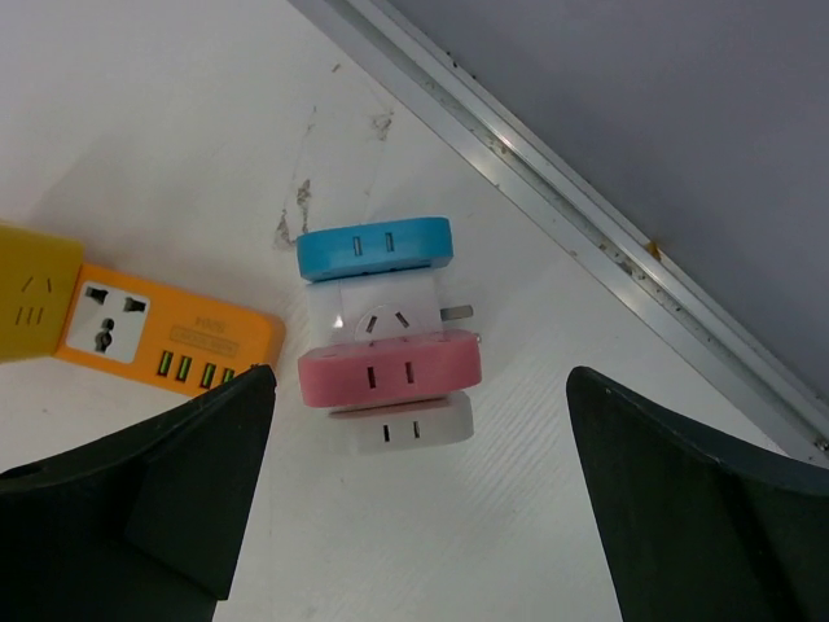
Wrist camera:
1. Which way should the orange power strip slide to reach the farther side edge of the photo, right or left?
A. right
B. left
A
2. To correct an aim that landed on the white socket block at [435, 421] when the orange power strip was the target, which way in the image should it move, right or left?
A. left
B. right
A
